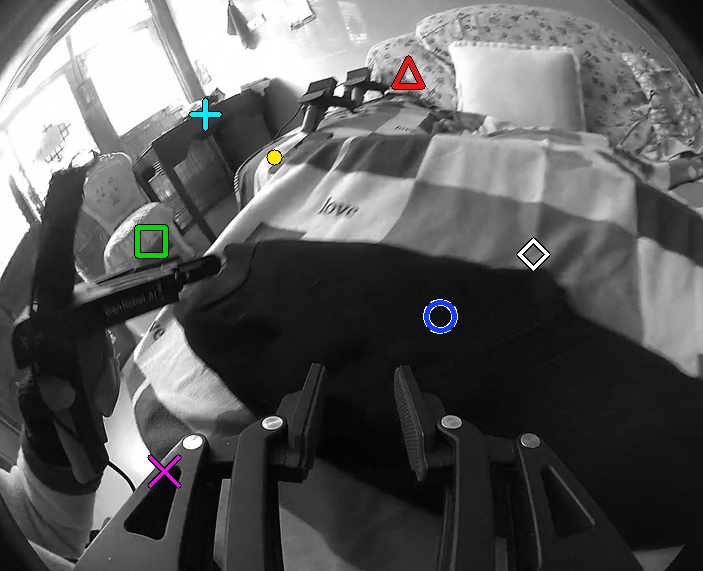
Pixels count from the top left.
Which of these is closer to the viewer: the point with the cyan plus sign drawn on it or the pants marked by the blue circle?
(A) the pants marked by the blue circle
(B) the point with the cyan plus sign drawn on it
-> A
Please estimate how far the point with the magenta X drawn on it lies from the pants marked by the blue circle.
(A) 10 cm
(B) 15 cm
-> B
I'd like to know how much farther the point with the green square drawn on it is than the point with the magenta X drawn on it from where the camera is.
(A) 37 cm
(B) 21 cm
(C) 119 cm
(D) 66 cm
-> C
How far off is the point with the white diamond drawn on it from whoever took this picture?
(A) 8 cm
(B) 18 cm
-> B
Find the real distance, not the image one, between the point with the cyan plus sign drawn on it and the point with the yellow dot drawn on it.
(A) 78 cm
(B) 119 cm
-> B
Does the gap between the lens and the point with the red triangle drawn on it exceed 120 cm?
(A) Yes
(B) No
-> B
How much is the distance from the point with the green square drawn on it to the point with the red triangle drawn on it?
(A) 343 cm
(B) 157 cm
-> B
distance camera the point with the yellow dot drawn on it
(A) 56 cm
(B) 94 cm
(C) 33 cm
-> A
